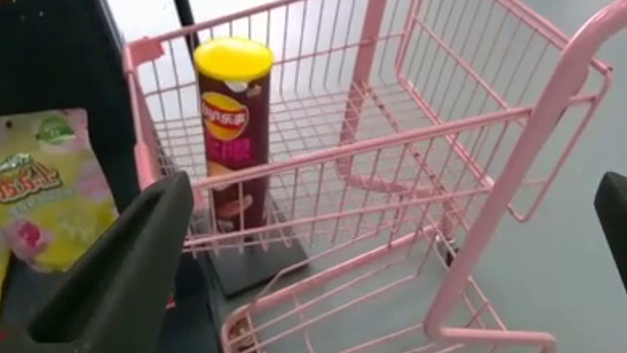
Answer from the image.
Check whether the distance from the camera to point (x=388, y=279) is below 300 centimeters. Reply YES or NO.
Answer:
YES
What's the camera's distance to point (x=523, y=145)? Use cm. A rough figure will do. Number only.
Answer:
52
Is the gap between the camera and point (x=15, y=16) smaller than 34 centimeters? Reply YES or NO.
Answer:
NO
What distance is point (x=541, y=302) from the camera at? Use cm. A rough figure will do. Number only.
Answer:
122
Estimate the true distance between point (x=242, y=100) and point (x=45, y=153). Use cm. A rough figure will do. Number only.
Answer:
28
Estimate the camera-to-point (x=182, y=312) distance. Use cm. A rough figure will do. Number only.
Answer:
109
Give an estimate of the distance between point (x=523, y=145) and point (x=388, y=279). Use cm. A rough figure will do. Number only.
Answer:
78
